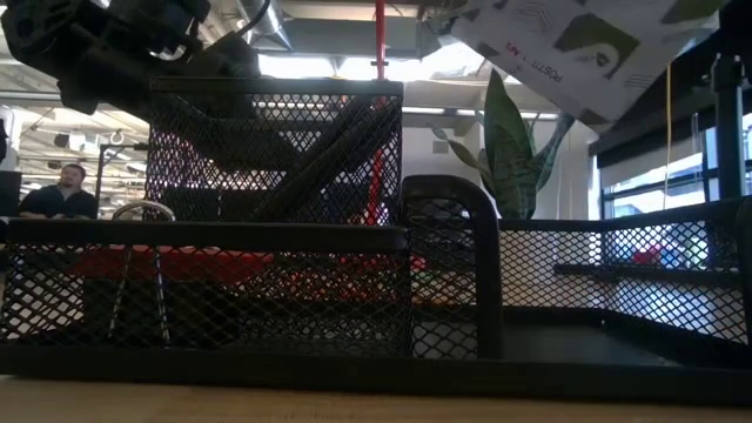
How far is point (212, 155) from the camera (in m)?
0.41
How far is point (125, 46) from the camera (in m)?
0.34
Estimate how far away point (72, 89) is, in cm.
33.8
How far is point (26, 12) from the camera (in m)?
0.34
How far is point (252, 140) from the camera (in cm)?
34.8
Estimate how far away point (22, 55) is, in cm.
33.6
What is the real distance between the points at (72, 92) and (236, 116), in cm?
14.8
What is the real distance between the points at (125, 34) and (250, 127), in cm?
14.7
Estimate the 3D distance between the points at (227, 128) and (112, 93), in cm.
11.1
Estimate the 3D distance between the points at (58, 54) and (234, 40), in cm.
15.1
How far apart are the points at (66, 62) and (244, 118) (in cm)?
17.1
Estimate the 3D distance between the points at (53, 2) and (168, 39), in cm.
9.3
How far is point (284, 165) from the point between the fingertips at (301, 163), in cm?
1.8
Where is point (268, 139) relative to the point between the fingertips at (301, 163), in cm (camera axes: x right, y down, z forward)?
-2.5, -1.9, -2.5
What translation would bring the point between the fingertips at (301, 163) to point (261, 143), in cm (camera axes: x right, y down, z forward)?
-3.1, -1.5, -2.7
